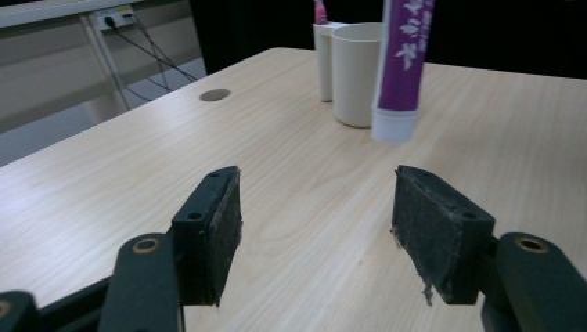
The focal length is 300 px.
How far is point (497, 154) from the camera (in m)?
0.28
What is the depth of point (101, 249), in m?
0.23
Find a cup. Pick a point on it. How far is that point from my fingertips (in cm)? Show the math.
Where the fingertips would meet: at (319, 186), depth ≈ 11.4 cm
Cup: at (348, 42), depth ≈ 28.7 cm
Forward = object depth - fingertip depth = 28.7 - 11.4 = 17.3 cm
Right of the fingertips ≈ 4.3 cm
Down from the fingertips ≈ -12.7 cm
Total distance = √(forward² + right² + down²) = √(17.3² + 4.3² + (-12.7)²) = 21.9 cm
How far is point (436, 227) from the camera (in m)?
0.08
